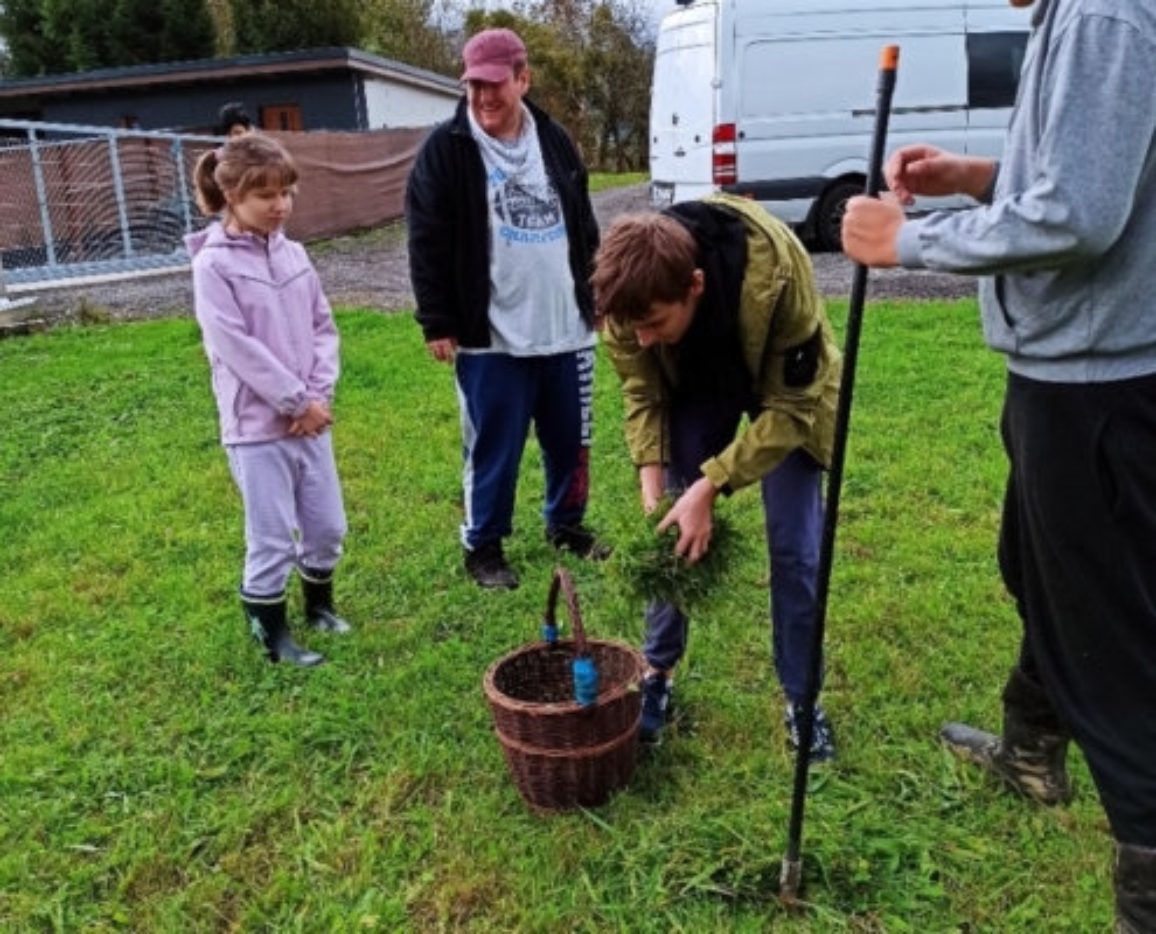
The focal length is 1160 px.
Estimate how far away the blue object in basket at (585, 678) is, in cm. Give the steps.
Edges: (583, 655), (587, 706)
Physical size ~ 11.2 cm
Apparent size = sqrt((587 - 583)**2 + (706 - 655)**2) = 51 px
Distance = focal length * physical size / apparent size = 1160 * 11.2 / 51 = 254.7 cm
